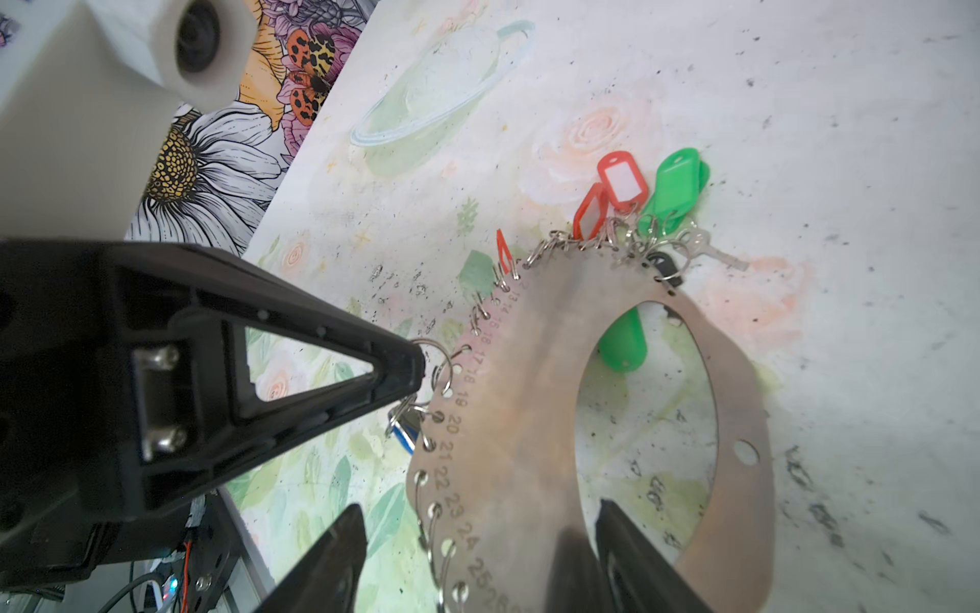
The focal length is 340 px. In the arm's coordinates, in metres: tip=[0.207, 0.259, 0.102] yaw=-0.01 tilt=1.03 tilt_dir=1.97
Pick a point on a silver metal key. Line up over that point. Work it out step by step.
Silver metal key: at (695, 237)
Where the gripper would land: (490, 519)
Error right in the image: about 0.075 m
Error up in the image: about 0.120 m
Image right, in the arm's axes = (cos(yaw), sin(yaw)) = (cos(-0.01), sin(-0.01)) = (1.000, -0.010)
Image up, in the arm's axes = (-sin(yaw), cos(yaw)) = (0.010, 1.000)
Move = error right * image right + error up * image up = 0.075 * (1.000, -0.010) + 0.120 * (0.010, 1.000) = (0.076, 0.119) m
Target = tip + move = (0.207, 0.259) + (0.076, 0.119) = (0.283, 0.378) m
Length of the move = sqrt(0.076^2 + 0.119^2) = 0.141 m
Lined up before moving (within 0.02 m)? 0.141 >= 0.02, so no
